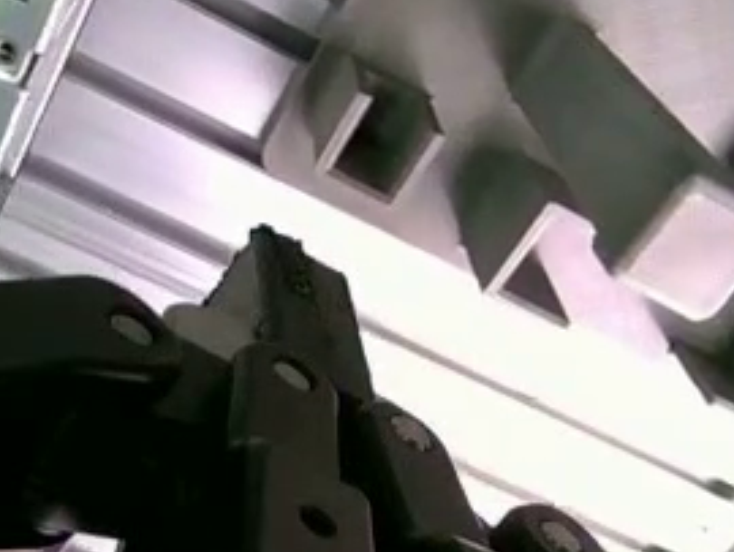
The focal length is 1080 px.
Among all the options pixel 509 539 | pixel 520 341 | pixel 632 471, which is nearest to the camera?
pixel 509 539

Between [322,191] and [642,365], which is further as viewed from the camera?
[642,365]

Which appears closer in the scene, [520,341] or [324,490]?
[324,490]

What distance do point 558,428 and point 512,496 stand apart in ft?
0.121

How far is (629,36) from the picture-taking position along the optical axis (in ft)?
1.194

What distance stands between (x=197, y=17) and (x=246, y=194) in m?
0.063

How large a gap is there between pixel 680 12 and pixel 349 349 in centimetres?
25.7

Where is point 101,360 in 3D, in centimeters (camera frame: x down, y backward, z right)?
(0.9, -10.8, -2.7)

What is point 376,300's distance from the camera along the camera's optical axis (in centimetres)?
40.6

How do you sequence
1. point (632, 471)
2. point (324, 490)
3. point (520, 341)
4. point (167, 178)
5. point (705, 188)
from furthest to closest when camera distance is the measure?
point (632, 471)
point (520, 341)
point (167, 178)
point (705, 188)
point (324, 490)

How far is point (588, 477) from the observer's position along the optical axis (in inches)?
17.88

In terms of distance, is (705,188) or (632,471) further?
(632,471)

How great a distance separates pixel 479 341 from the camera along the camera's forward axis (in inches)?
16.46

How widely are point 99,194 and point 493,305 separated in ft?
0.492

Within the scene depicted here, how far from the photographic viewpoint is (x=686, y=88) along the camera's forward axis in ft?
1.227

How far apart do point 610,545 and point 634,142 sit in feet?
0.815

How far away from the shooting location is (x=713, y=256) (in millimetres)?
244

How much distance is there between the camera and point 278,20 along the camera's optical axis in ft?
1.177

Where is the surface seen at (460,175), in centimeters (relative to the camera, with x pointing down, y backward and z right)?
(-3.4, -38.1, 3.1)

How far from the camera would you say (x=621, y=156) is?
275 millimetres

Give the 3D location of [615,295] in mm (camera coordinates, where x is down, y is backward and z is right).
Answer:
(8, -407, 88)

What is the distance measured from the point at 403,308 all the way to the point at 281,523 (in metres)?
0.317

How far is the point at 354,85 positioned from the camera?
0.335 meters
